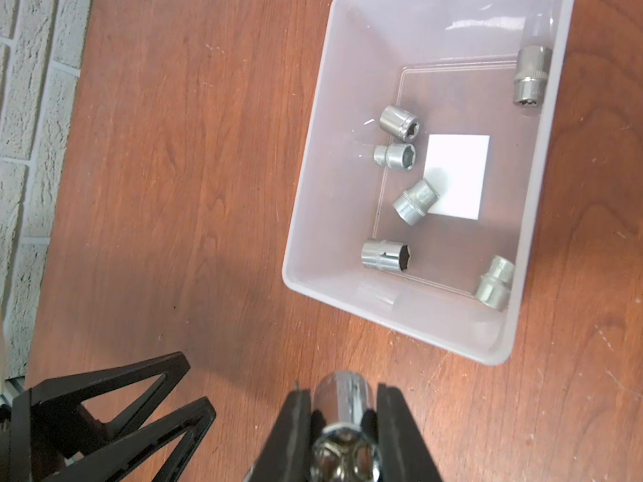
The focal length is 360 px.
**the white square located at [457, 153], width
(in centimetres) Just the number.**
3.5

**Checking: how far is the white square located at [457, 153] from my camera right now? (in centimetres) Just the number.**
21.4

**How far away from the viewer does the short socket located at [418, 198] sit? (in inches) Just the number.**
8.4

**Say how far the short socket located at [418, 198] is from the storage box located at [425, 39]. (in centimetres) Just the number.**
8.4

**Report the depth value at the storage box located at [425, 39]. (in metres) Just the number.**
0.207

